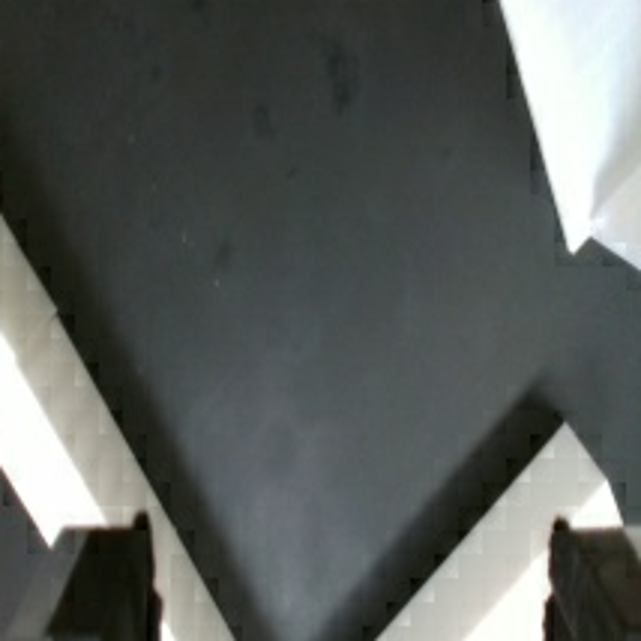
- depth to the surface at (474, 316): 19.7 cm.
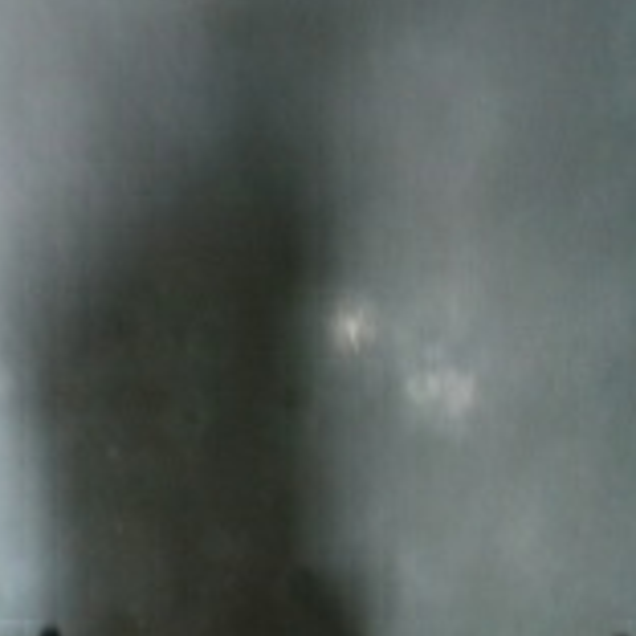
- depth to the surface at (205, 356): 13.0 cm.
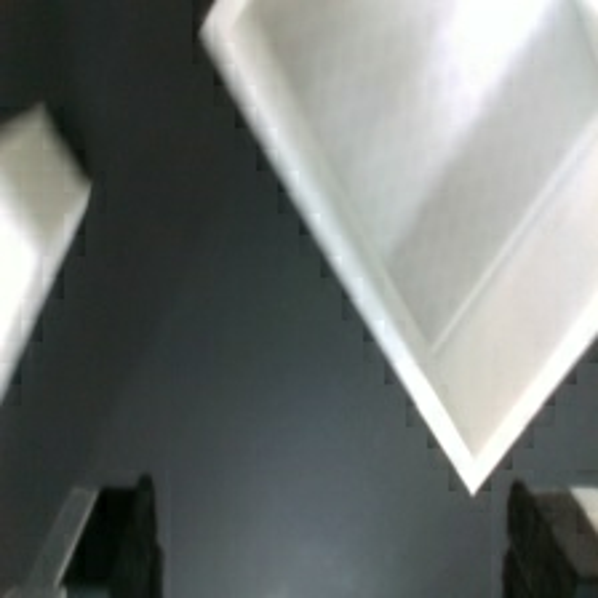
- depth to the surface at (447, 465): 17.5 cm.
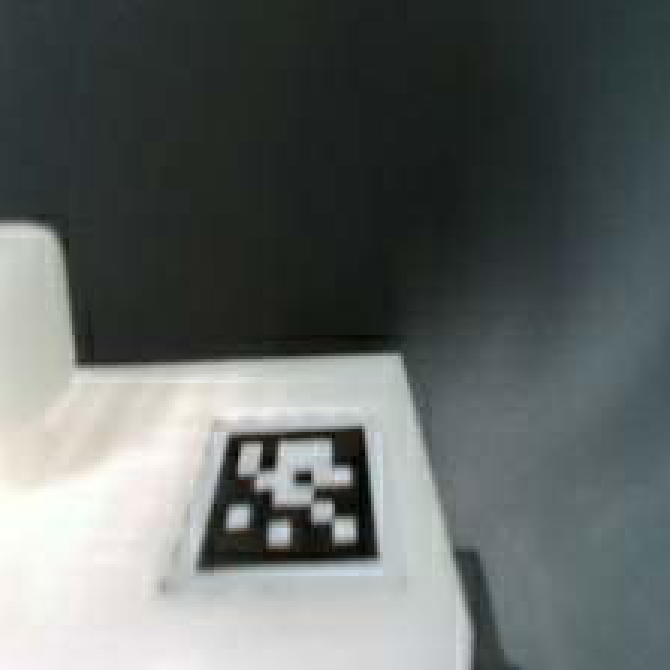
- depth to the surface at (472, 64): 9.2 cm.
